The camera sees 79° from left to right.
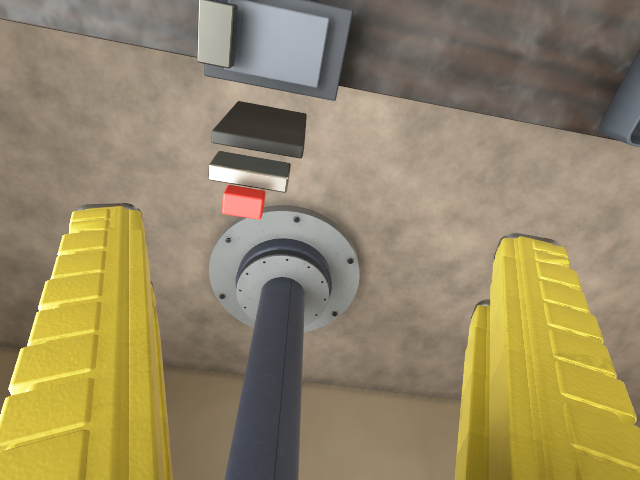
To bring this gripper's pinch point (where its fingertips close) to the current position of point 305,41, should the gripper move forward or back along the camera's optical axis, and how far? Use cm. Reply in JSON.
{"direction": "forward", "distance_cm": 20.7}

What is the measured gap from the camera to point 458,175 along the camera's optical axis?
1.259 m

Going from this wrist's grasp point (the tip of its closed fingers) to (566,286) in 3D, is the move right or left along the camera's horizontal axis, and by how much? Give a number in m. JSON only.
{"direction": "right", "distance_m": 0.069}

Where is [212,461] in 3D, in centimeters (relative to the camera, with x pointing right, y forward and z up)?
(-37.8, 137.0, -77.8)

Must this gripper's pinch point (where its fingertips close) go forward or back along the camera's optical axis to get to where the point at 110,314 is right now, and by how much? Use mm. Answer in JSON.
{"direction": "back", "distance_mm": 62}

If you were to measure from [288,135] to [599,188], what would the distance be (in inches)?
52.45

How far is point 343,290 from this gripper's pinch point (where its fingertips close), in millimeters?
1298

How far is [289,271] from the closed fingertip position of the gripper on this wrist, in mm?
1133

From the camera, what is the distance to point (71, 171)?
1.238 meters

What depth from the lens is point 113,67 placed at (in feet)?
3.569

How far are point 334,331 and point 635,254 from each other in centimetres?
114.9

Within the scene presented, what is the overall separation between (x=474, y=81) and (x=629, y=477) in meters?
0.421

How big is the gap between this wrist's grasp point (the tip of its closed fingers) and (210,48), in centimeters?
27.7

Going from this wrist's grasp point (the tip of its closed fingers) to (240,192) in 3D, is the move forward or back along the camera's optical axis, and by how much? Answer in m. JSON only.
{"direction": "forward", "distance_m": 0.145}

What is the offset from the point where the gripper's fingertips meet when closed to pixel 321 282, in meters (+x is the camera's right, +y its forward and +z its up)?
(0.005, 1.148, -0.130)

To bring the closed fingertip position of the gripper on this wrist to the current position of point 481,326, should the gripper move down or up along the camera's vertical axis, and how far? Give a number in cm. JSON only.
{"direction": "down", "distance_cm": 2.0}

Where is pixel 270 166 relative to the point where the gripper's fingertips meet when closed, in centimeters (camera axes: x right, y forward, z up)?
(-4.0, 16.9, 7.0)

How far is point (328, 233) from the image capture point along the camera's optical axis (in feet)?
4.295

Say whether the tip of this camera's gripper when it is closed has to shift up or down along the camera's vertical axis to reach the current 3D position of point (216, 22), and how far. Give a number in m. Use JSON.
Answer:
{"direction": "up", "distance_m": 0.194}

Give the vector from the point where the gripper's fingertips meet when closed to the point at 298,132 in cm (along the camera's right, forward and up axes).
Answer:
(-2.1, 22.7, 11.4)
